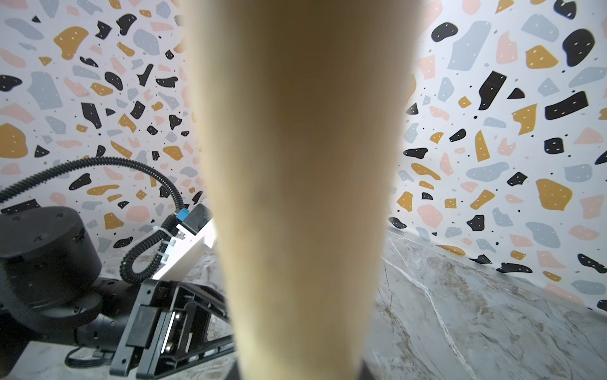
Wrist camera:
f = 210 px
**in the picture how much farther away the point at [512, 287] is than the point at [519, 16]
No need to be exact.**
Looks like 5in.

